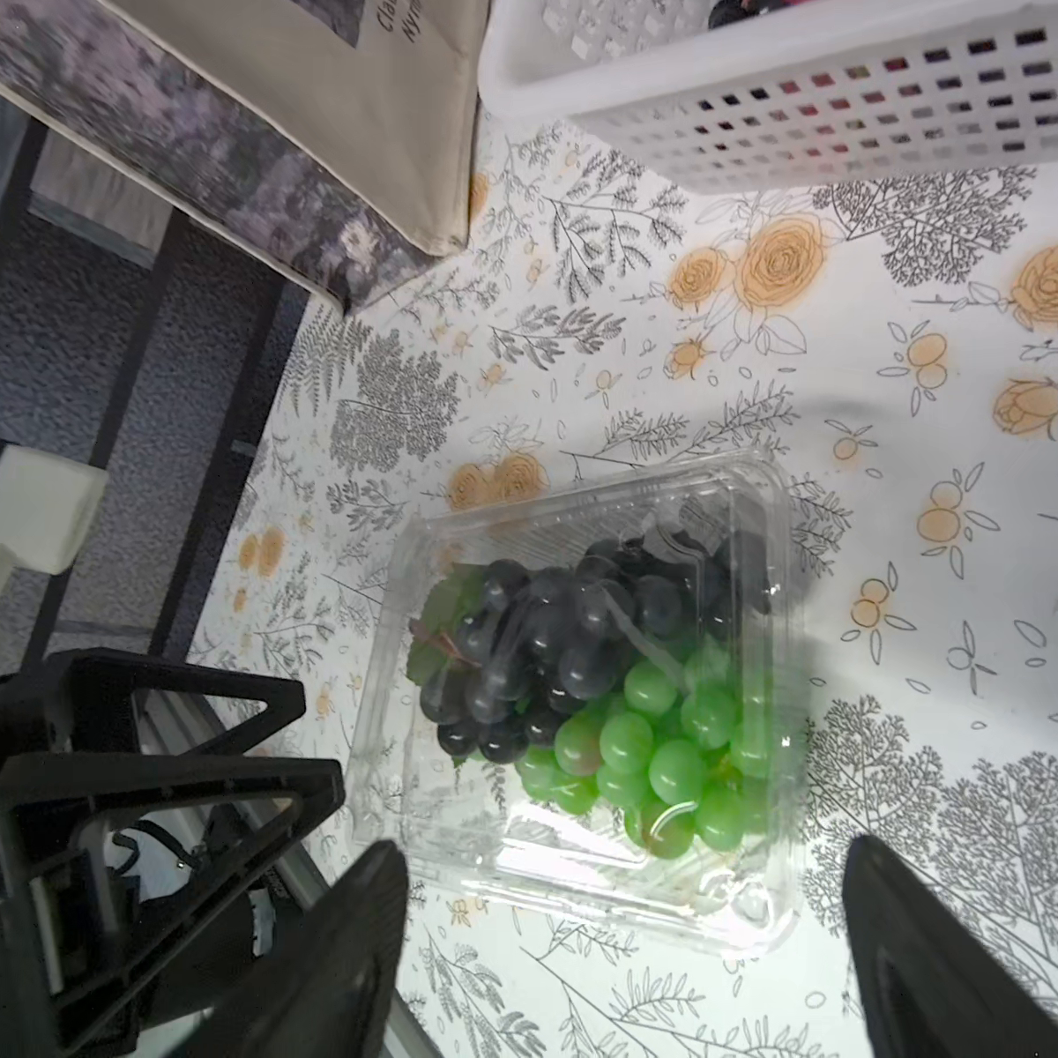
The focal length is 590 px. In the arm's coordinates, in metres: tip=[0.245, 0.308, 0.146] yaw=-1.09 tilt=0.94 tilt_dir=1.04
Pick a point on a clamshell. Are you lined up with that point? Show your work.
Clamshell: pixel (541, 880)
Going straight down, the gripper lands at: (855, 798)
Offset right in the picture ≈ -0.134 m
Offset up in the picture ≈ -0.039 m
Picture right, in the arm's axes = (cos(yaw), sin(yaw)) = (cos(-1.09), sin(-1.09)) = (0.462, -0.887)
Picture up, in the arm's axes = (-sin(yaw), cos(yaw)) = (0.887, 0.462)
Move = offset right * picture right + offset up * picture up = -0.134 * (0.462, -0.887) + (-0.039) * (0.887, 0.462) = (-0.097, 0.101) m
Goal = tip + move = (0.245, 0.308) + (-0.097, 0.101) = (0.148, 0.409) m
Length of the move = sqrt((-0.097)^2 + 0.101^2) = 0.140 m
Lined up (within 0.02 m)? 0.140 >= 0.02, so no
